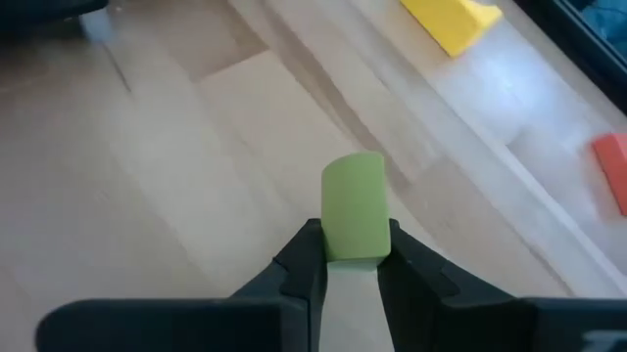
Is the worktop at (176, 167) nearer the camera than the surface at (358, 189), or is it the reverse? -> The surface at (358, 189)
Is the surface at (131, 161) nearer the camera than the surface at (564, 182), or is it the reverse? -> The surface at (131, 161)
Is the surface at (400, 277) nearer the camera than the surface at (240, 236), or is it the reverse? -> The surface at (400, 277)
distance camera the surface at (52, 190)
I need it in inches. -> 4.5 in
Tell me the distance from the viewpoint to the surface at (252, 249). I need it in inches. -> 5.1 in
